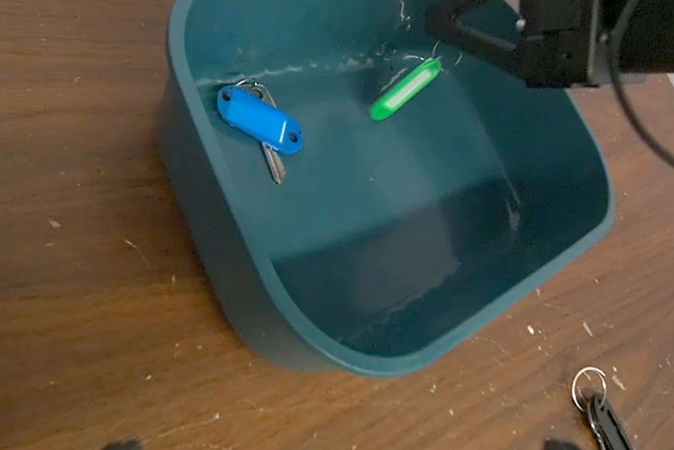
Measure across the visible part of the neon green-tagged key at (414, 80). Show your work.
Physical size ≈ 5.6 cm
Edge pixels: (371, 117), (439, 61)
Size in the image = √((439 - 371)² + (117 - 61)²) = 88 px
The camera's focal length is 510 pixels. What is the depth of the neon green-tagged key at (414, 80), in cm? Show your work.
Distance from the camera = focal length · physical size / size in the image = 510 · 5.6 / 88 = 32.5 cm
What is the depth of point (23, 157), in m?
0.205
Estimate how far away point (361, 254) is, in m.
0.270
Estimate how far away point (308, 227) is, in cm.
25.9
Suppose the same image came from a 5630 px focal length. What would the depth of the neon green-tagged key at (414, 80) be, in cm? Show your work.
Distance from the camera = focal length · physical size / size in the image = 5630 · 5.6 / 88 = 358.3 cm
